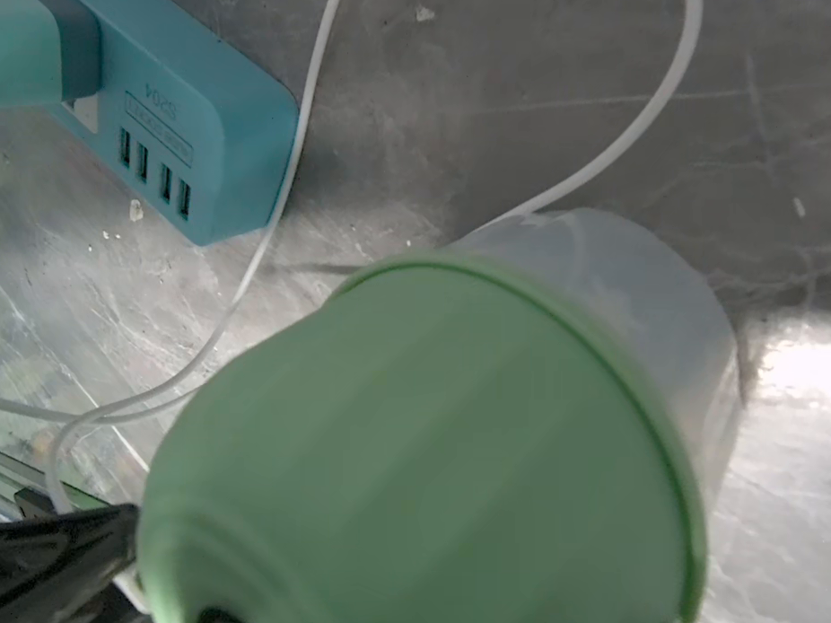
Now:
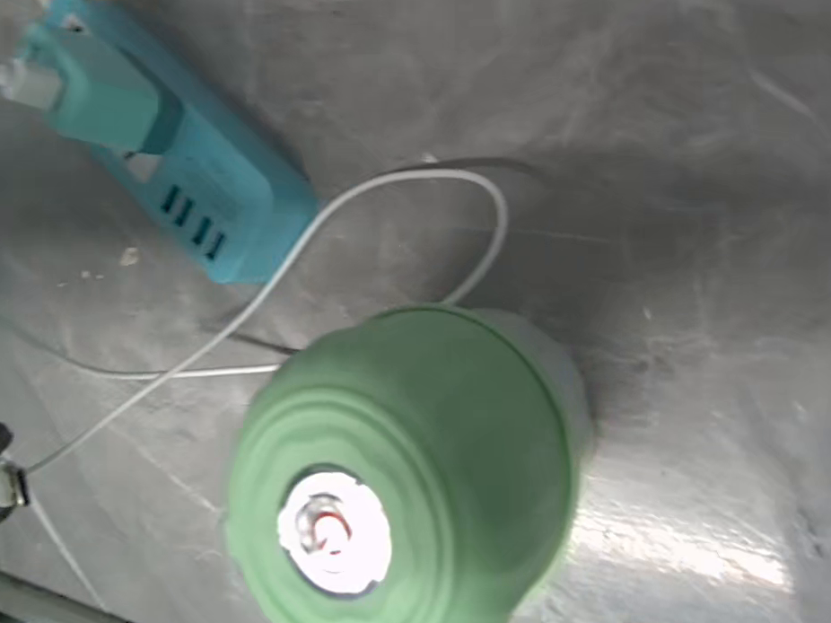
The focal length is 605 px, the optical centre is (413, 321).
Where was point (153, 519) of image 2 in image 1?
hidden
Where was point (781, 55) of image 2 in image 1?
out of view
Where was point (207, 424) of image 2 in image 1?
hidden
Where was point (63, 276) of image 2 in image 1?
[88, 238]
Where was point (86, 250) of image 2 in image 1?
[98, 208]
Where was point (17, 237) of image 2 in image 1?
[40, 202]
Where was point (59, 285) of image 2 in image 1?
[88, 248]
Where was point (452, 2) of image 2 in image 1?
out of view
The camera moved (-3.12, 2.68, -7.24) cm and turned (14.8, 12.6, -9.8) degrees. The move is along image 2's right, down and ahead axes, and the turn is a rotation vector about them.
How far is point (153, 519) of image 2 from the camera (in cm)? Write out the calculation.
Match in image 1: hidden, so can't triangulate
Estimated depth ≈ 33.1 cm
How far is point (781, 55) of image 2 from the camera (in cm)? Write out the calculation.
Match in image 1: out of view, so can't triangulate
Estimated depth ≈ 19.0 cm
